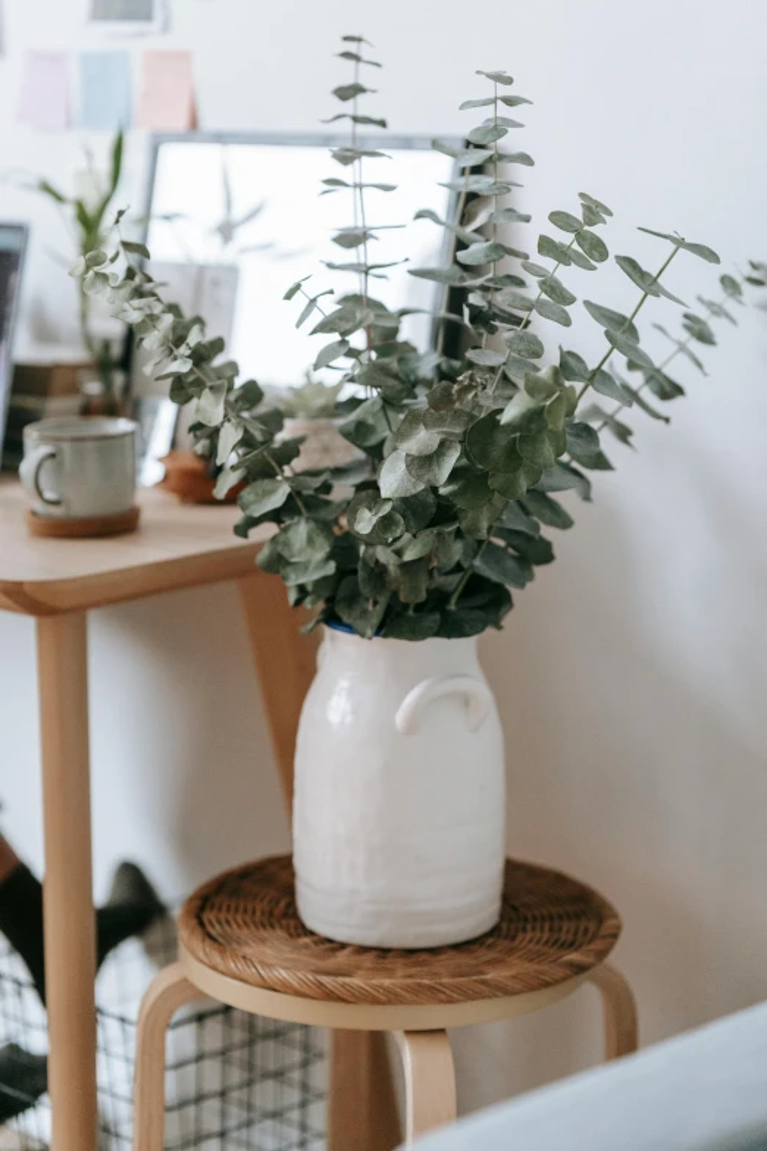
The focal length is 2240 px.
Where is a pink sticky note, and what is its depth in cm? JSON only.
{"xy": [166, 93], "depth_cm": 226.8}
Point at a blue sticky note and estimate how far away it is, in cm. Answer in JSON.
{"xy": [105, 90], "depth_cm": 234.6}
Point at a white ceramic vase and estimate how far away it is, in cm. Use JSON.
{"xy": [400, 795], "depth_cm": 169.6}
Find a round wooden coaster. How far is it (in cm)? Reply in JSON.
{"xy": [83, 525], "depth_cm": 190.0}
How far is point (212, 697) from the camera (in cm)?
231.1
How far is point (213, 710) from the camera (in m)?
2.31
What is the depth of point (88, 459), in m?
1.89
